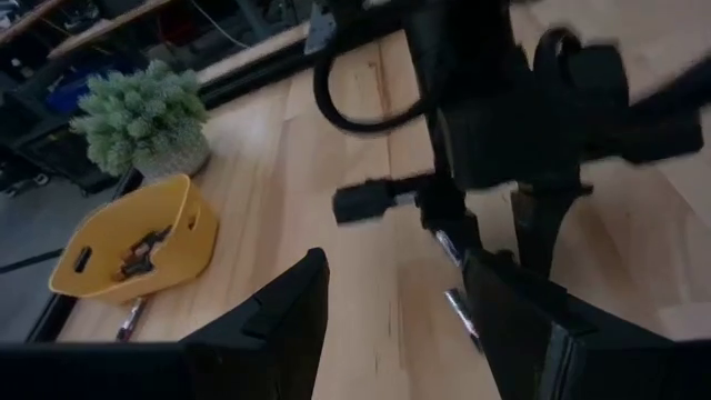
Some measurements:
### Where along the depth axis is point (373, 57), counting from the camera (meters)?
Depth: 0.487 meters.

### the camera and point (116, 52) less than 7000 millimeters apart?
yes

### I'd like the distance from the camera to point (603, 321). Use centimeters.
Point (603, 321) sits about 6.2 centimeters away.

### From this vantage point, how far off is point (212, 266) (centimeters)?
Maybe 35.6 centimeters.

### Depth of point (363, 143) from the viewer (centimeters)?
37.9 centimeters.

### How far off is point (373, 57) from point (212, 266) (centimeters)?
That's roughly 33.5 centimeters.

